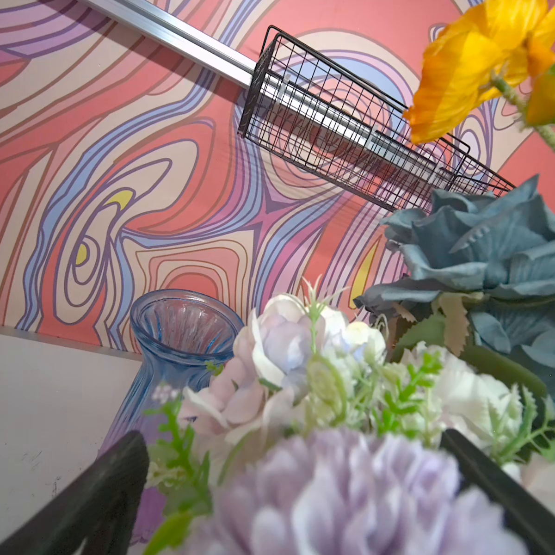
The blue vase: how far in front of the fingers, along the direction the hand points? [m] -> Still 0.197 m.
lateral offset of the blue vase from the gripper fingers? [m] -> Around 0.104 m left.
